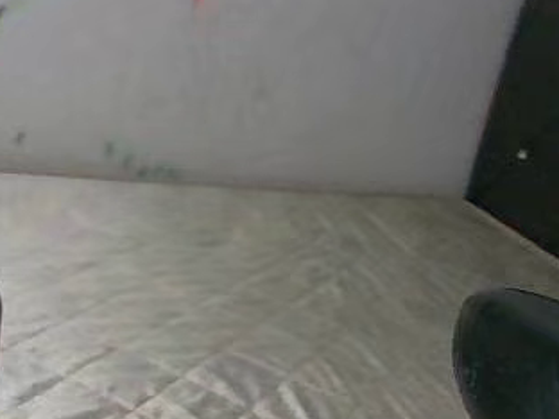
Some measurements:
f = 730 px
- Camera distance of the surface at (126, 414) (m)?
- 0.737 meters.
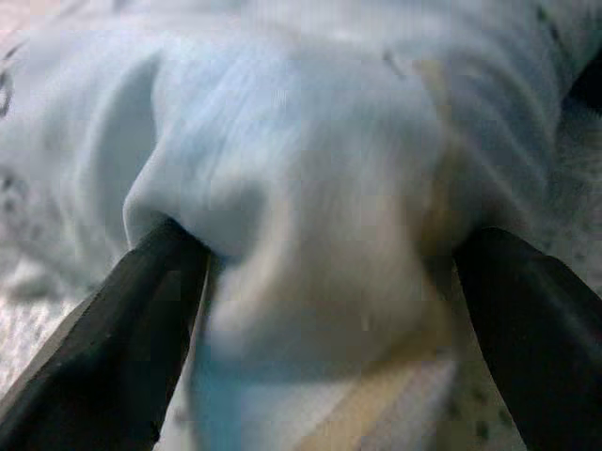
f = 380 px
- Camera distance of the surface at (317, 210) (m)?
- 0.064 meters.
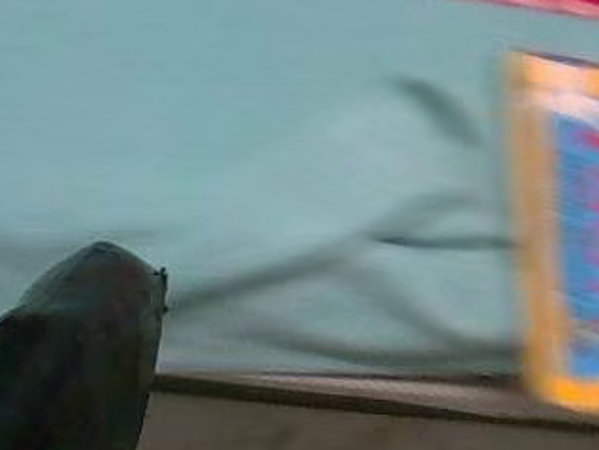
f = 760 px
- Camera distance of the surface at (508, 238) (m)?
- 0.330 meters.
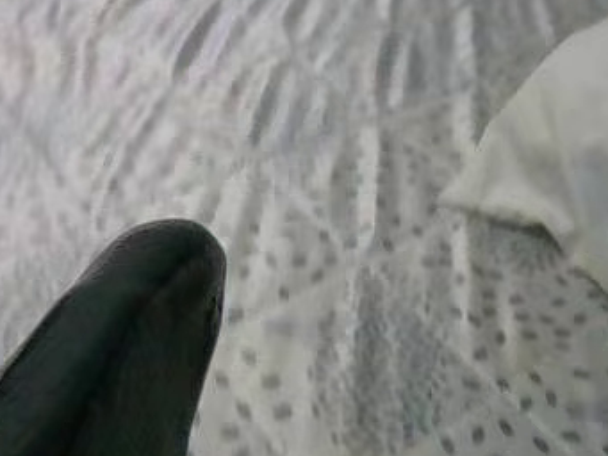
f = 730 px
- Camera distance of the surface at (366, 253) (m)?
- 0.388 meters.
